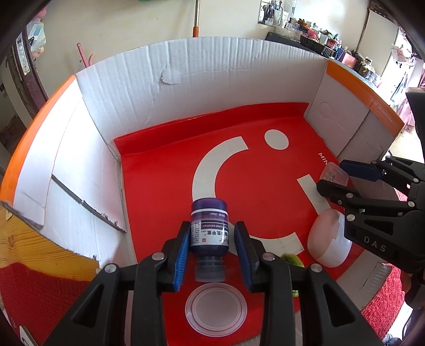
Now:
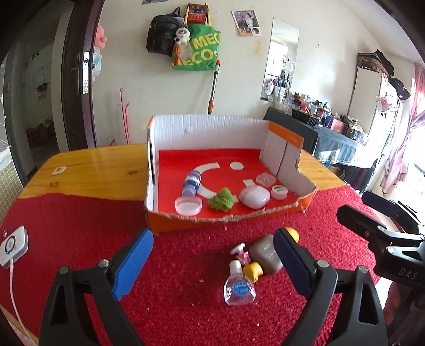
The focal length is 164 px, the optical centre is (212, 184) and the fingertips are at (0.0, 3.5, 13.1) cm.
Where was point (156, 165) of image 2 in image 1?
[111, 177]
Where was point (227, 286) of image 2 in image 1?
out of view
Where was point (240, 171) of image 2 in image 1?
[286, 152]
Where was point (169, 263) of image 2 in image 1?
out of view
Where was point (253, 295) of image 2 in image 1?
out of view
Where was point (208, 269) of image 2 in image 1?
out of view
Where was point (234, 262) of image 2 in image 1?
out of view
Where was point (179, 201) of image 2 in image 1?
[192, 296]
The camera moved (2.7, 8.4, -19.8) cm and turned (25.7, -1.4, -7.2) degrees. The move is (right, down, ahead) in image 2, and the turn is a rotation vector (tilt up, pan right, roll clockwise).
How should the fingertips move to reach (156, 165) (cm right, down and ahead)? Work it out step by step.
Match in image 1: (111, 177)
Lens distortion: large, but it mostly cancels out here
With the camera's turn undone = (111, 177) rotated by (-25.7, 1.4, 7.2) degrees = (107, 240)
Disparity in y = 240 − 165 = 75 px
Pixels from centre = 240 − 184 = 56 px
Depth = (focal length × move down − pixels from centre × move ahead) / disparity = (164 × 8.4 − 56 × (-19.8)) / 75 = (1377.6 − (-1108.8)) / 75 = 2486.4 / 75 = 33.2 cm
Right of the camera ≈ -12.1 cm
Down from the camera ≈ -4.1 cm
From the fingertips = (right, down, depth) − fingertips = (-12.1, -4.1, 33.2) − (0.0, 3.5, 13.1) = (-12.1, -7.6, 20.1) cm
Between the fingers? no
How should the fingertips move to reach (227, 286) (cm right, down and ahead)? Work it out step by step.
Match in image 1: out of view, so can't triangulate
Estimated depth ≈ 15.1 cm
Right of the camera ≈ 1.5 cm
Down from the camera ≈ 10.9 cm
From the fingertips = (right, down, depth) − fingertips = (1.5, 10.9, 15.1) − (0.0, 3.5, 13.1) = (1.5, 7.4, 2.0) cm
Between the fingers? no
